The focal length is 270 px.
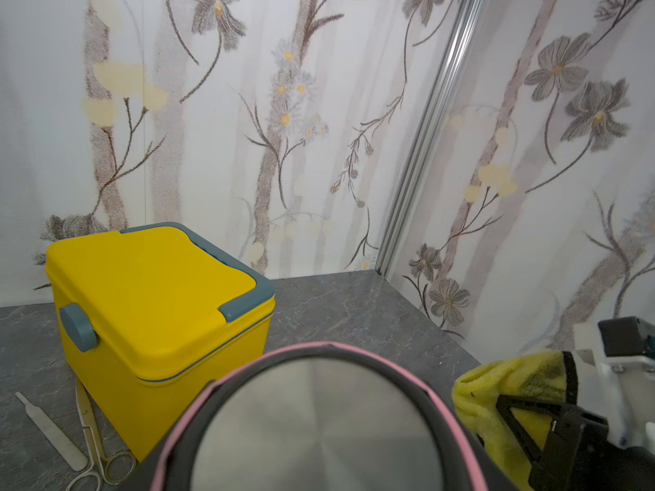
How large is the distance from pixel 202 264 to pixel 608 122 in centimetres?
64.4

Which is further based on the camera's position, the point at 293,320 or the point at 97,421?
the point at 293,320

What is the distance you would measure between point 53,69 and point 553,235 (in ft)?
2.63

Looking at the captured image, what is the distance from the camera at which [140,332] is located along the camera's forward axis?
215 mm

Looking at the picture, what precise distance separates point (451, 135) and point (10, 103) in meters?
0.76

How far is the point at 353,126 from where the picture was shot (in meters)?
0.59

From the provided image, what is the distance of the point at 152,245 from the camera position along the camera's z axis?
32.0 cm

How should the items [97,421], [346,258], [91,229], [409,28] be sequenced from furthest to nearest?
[346,258] > [409,28] > [91,229] > [97,421]

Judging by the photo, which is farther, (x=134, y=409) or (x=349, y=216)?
(x=349, y=216)

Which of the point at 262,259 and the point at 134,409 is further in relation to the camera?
the point at 262,259

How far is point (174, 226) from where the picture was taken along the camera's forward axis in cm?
37.3

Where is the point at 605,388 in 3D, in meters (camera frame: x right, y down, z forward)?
(0.218, 0.105, 0.221)

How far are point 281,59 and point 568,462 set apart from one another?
1.897 ft

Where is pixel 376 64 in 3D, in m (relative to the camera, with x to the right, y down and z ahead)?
(0.099, -0.346, 0.558)

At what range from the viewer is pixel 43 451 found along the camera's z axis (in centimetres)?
24.9

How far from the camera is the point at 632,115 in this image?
42.9cm

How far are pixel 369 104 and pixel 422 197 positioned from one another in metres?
0.26

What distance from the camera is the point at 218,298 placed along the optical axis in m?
0.27

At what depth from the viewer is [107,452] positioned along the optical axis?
262 mm

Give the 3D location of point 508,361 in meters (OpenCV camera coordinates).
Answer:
(0.191, 0.115, 0.296)

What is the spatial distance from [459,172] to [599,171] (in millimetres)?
234

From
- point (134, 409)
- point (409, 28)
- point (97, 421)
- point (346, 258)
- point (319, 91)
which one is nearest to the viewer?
point (134, 409)

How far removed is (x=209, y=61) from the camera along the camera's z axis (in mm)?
416
